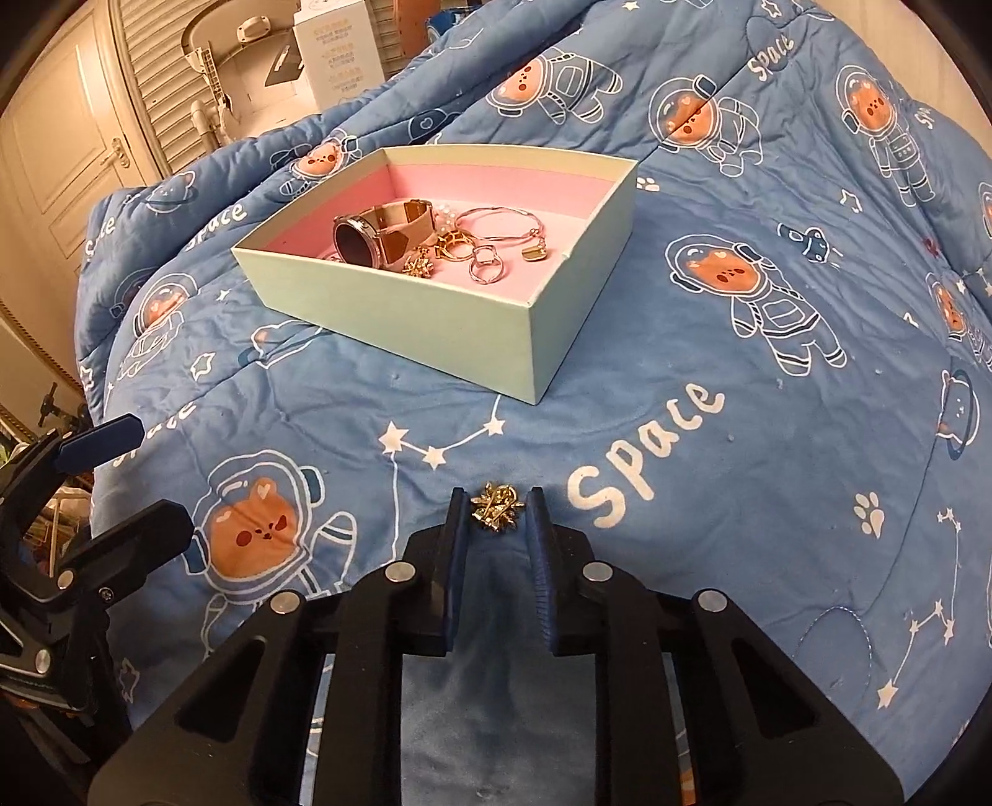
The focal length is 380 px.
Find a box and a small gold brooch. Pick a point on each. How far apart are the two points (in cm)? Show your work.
Box: pixel (434, 323), depth ≈ 13.4 cm
Small gold brooch: pixel (496, 507), depth ≈ 12.0 cm
Difference in the image plane ≈ 6.6 cm
Depth difference = 13.4 - 12.0 = 1.4 cm
Total distance = sqrt(difference in the image plane^2 + depth difference^2) = sqrt(6.6^2 + 1.4^2) = 6.7 cm
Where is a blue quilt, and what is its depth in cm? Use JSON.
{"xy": [682, 348], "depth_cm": 15.1}
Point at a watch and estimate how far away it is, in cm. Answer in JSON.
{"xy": [366, 239], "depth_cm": 18.6}
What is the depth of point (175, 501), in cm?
12.8
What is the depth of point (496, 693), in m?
0.086
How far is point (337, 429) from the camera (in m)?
0.148
